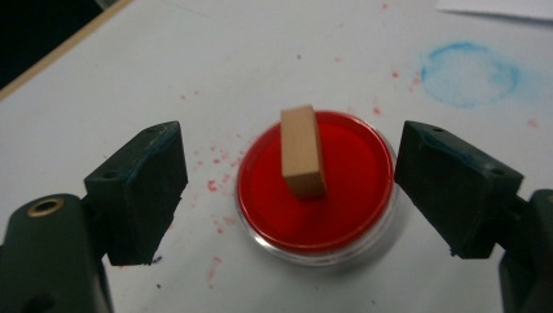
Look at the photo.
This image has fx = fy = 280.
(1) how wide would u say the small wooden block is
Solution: about 1.5cm
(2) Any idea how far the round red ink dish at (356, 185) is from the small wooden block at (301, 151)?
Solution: about 3.2cm
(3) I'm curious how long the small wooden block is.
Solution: about 4.0cm
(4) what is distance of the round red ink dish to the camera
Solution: about 12.7cm
